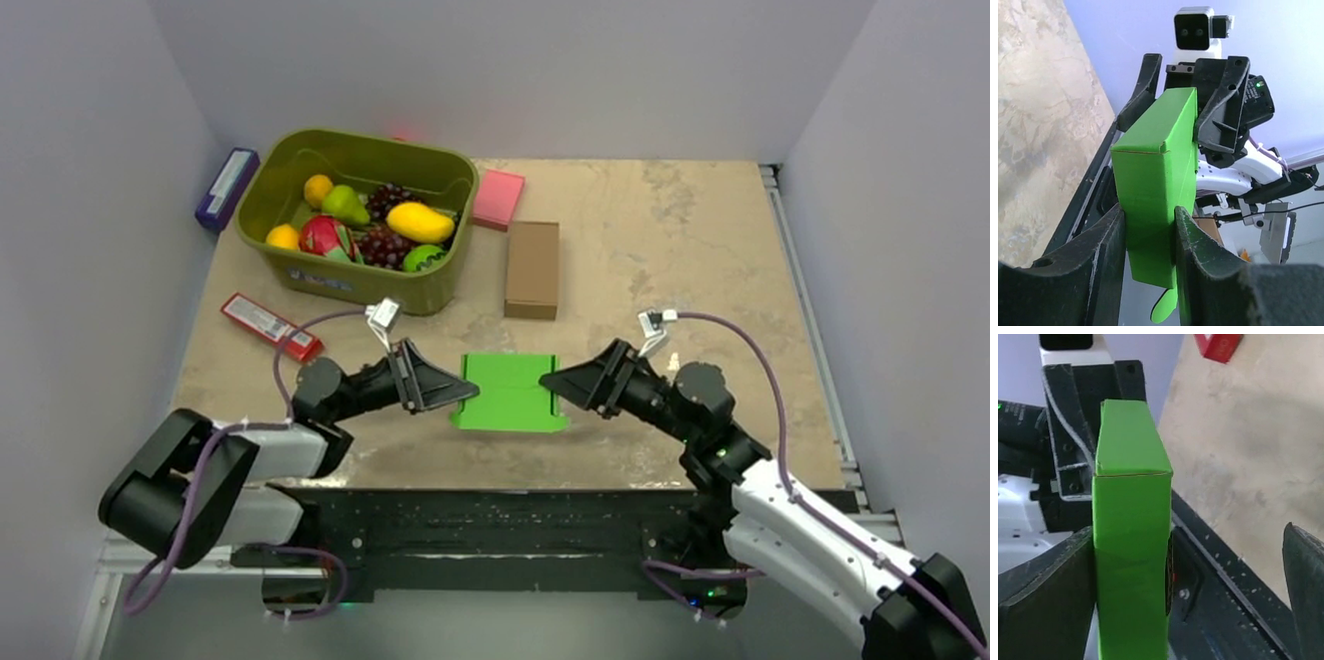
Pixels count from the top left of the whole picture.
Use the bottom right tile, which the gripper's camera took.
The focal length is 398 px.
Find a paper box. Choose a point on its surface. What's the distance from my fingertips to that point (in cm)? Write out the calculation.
Where the fingertips would meet: at (1191, 530), depth ≈ 14.9 cm
Paper box: at (1130, 537), depth ≈ 12.8 cm
Forward = object depth - fingertip depth = 12.8 - 14.9 = -2.1 cm
Right of the fingertips ≈ -2.0 cm
Down from the fingertips ≈ 0.0 cm
Distance = √(forward² + right² + down²) = √((-2.1)² + (-2.0)² + 0.0²) = 2.9 cm
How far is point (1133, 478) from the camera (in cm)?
12.1
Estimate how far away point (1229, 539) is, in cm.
46.1
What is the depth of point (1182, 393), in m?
0.688
